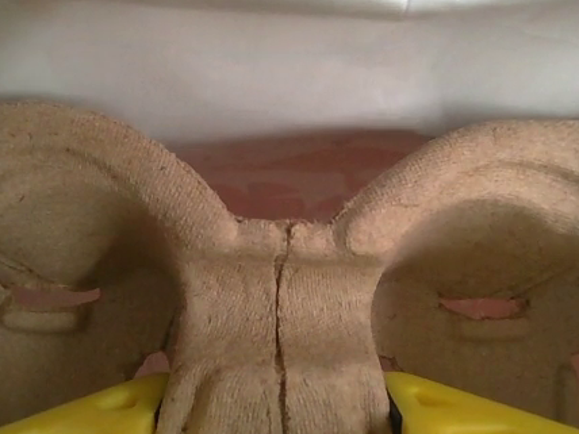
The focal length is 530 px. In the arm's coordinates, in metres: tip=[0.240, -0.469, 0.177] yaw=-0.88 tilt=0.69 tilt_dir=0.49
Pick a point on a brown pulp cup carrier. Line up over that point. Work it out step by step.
Brown pulp cup carrier: at (282, 340)
Spot straight below the gripper: (277, 399)
Gap right in the picture ~ -0.002 m
Gap up in the picture ~ 0.011 m
Picture right, in the arm's axes = (cos(yaw), sin(yaw)) = (cos(-0.88), sin(-0.88)) = (0.637, -0.771)
Picture up, in the arm's axes = (-sin(yaw), cos(yaw)) = (0.771, 0.637)
Move = gap right * picture right + gap up * picture up = -0.002 * (0.637, -0.771) + 0.011 * (0.771, 0.637) = (0.007, 0.009) m
Goal = tip + move = (0.240, -0.469) + (0.007, 0.009) = (0.247, -0.460) m
Distance to move = sqrt(0.007**2 + 0.009**2) = 0.011 m
Lined up before moving (within 0.02 m)? 0.011 < 0.02, so yes
